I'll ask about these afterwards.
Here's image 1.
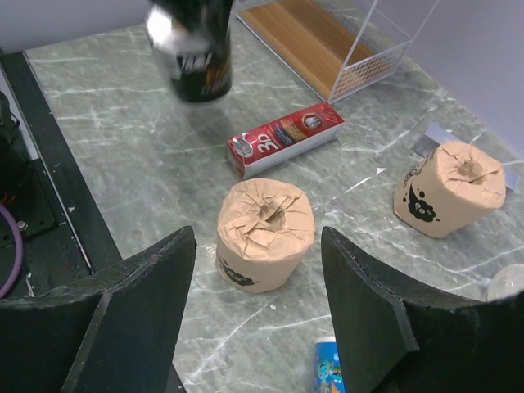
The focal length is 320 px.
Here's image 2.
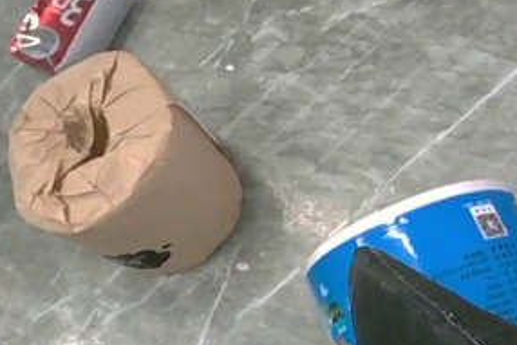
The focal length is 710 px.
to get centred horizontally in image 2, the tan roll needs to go right.
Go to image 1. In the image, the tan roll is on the right.
